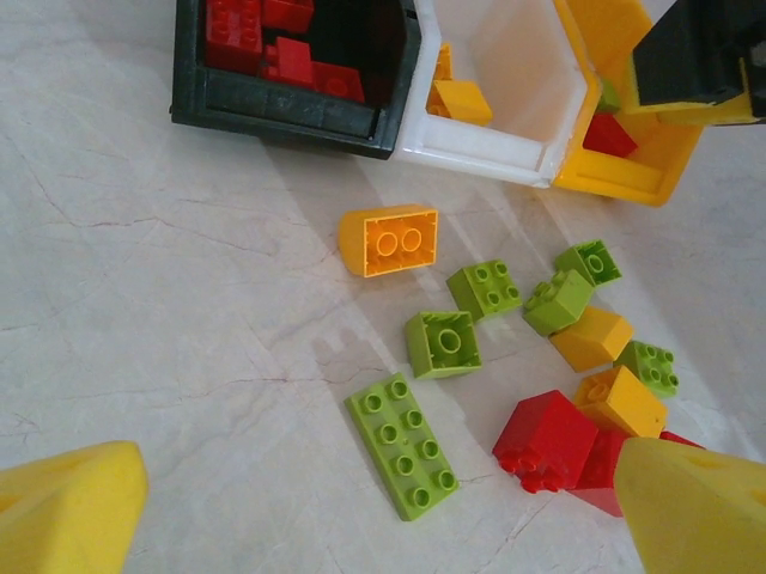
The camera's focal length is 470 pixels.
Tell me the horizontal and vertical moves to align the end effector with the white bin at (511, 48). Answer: right by 98 mm, up by 81 mm
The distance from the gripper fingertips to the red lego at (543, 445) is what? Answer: 166 mm
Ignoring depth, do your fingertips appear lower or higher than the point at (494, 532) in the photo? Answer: higher
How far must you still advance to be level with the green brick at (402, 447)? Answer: 100 mm
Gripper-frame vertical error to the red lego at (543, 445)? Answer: down by 98 mm
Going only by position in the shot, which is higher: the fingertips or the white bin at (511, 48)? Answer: the white bin at (511, 48)
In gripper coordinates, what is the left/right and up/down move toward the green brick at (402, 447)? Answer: right by 12 mm, down by 95 mm
